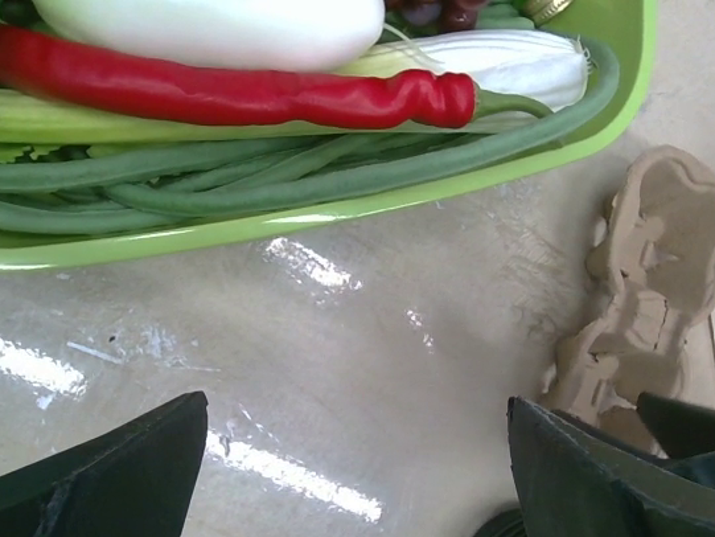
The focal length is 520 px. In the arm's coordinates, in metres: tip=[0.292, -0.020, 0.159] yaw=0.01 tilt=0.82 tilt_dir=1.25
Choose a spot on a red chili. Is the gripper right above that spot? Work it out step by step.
Red chili: pixel (33, 62)
Spot straight below the gripper: (276, 346)
Gap right in the image: about -0.094 m
Gap up in the image: about 0.110 m
Image right, in the arm's axes = (cos(yaw), sin(yaw)) = (cos(0.01), sin(0.01)) = (1.000, 0.010)
Image up, in the arm's axes = (-sin(yaw), cos(yaw)) = (-0.010, 1.000)
Move = gap right * image right + gap up * image up = -0.094 * (1.000, 0.010) + 0.110 * (-0.010, 1.000) = (-0.095, 0.109) m
Target = tip + move = (0.292, -0.020) + (-0.095, 0.109) = (0.197, 0.089) m
Distance to move = sqrt((-0.095)^2 + 0.109^2) = 0.145 m
Lined up (within 0.02 m)? 0.145 >= 0.02, so no
